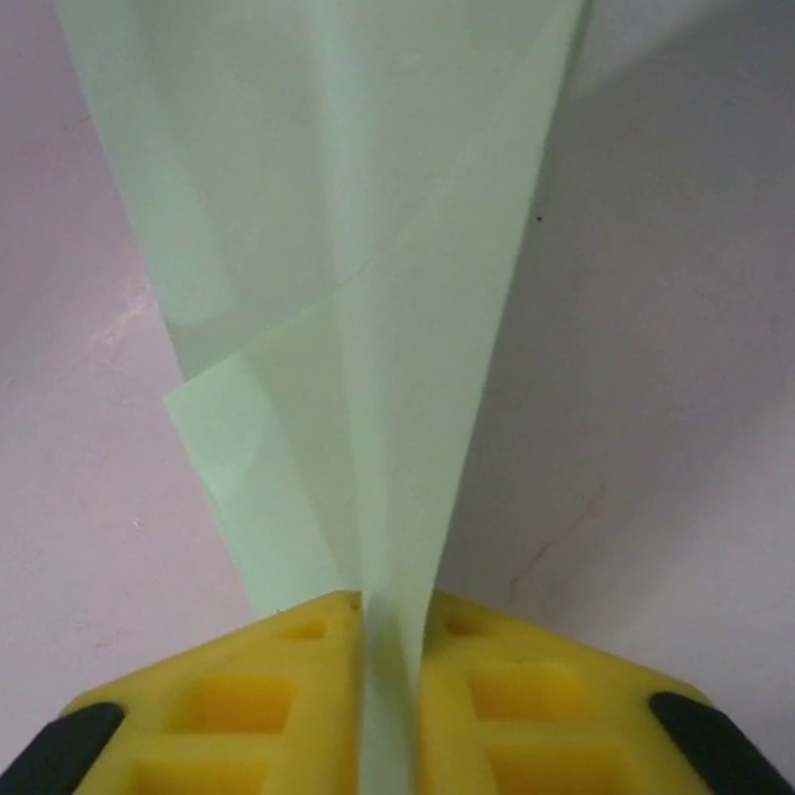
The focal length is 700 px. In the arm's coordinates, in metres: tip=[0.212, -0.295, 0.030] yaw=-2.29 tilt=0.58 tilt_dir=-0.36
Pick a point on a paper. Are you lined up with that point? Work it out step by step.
Paper: pixel (323, 113)
Going straight down, the gripper lands at: (385, 627)
Offset right in the picture ≈ -0.014 m
Offset up in the picture ≈ 0.082 m
Picture right, in the arm's axes = (cos(yaw), sin(yaw)) = (cos(-2.29), sin(-2.29)) = (-0.659, -0.752)
Picture up, in the arm's axes = (-sin(yaw), cos(yaw)) = (0.752, -0.659)
Move = offset right × picture right + offset up × picture up = -0.014 × (-0.659, -0.752) + 0.082 × (0.752, -0.659) = (0.071, -0.044) m
Goal = tip + move = (0.212, -0.295) + (0.071, -0.044) = (0.283, -0.339) m
Distance to move = √(0.071² + (-0.044)²) = 0.084 m
Lined up (within 0.02 m)? 0.084 ≥ 0.02, so no
